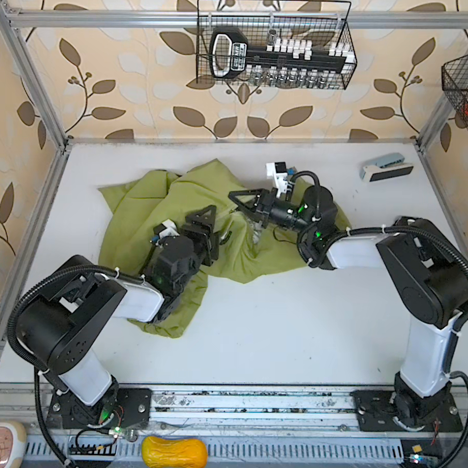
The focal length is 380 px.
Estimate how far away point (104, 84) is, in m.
1.105
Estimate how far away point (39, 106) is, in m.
1.141
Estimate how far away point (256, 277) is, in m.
0.925
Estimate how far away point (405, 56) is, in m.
1.034
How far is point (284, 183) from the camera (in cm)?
86.1
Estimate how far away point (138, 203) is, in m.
1.011
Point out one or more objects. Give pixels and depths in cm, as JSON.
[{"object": "aluminium base rail", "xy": [29, 407], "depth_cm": 76.8}]
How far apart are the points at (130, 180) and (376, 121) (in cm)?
78.7
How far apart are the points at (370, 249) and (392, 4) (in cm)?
64.4
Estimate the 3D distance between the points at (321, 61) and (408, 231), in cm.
42.6
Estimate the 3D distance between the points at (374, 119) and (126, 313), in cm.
96.7
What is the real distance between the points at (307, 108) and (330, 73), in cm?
30.1
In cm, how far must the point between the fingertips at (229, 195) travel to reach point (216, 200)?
3.7
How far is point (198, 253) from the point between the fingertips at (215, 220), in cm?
12.5
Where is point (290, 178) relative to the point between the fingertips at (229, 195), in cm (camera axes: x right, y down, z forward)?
13.7, -3.8, -0.4
